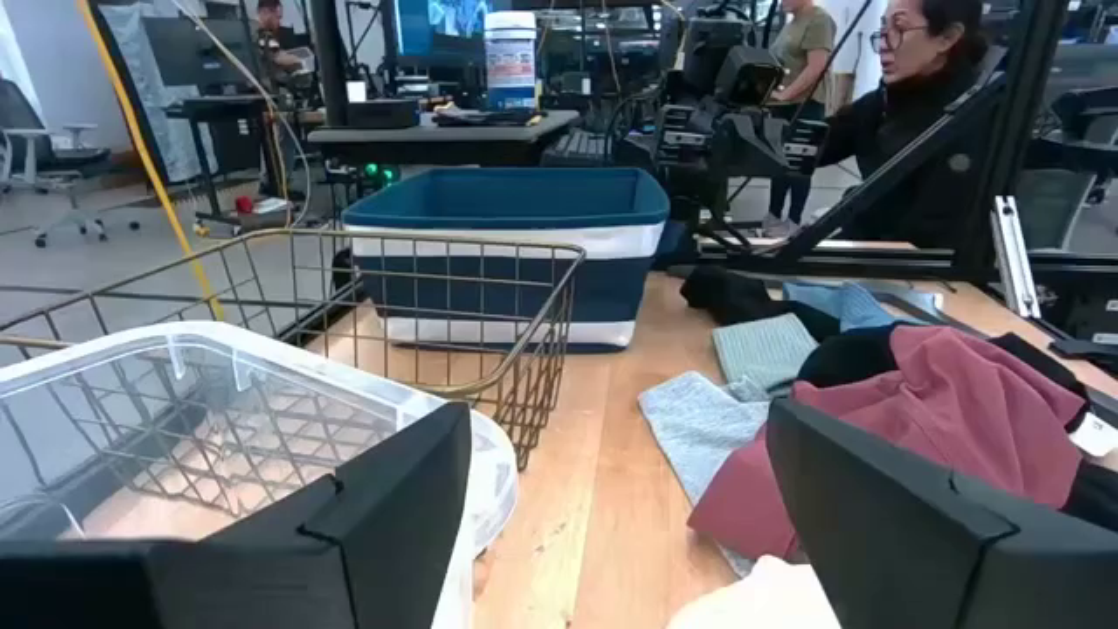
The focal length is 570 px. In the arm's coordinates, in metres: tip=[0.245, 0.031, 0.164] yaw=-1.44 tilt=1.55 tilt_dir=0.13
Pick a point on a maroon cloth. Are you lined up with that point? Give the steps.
Maroon cloth: at (965, 407)
Where the gripper would land if lowered straight down: below the picture
Gap right in the picture ~ 0.182 m
Gap up in the picture ~ 0.141 m
Picture right, in the arm's axes = (cos(yaw), sin(yaw)) = (cos(-1.44), sin(-1.44)) = (0.130, -0.991)
Picture up, in the arm's axes = (-sin(yaw), cos(yaw)) = (0.991, 0.130)
Move = gap right * picture right + gap up * picture up = 0.182 * (0.130, -0.991) + 0.141 * (0.991, 0.130) = (0.163, -0.162) m
Goal = tip + move = (0.245, 0.031) + (0.163, -0.162) = (0.408, -0.131) m
Distance to move = sqrt(0.163**2 + (-0.162)**2) = 0.230 m
Lined up (within 0.02 m)? 0.230 >= 0.02, so no
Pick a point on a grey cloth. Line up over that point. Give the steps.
Grey cloth: at (704, 421)
Where the gripper would land if lowered straight down: below the picture
Gap right in the picture ~ 0.087 m
Gap up in the picture ~ 0.254 m
Picture right, in the arm's axes = (cos(yaw), sin(yaw)) = (cos(-1.44), sin(-1.44)) = (0.130, -0.991)
Picture up, in the arm's axes = (-sin(yaw), cos(yaw)) = (0.991, 0.130)
Move = gap right * picture right + gap up * picture up = 0.087 * (0.130, -0.991) + 0.254 * (0.991, 0.130) = (0.263, -0.053) m
Goal = tip + move = (0.245, 0.031) + (0.263, -0.053) = (0.508, -0.022) m
Distance to move = sqrt(0.263**2 + (-0.053)**2) = 0.268 m
Lined up before the move (within 0.02 m)? 0.268 >= 0.02, so no
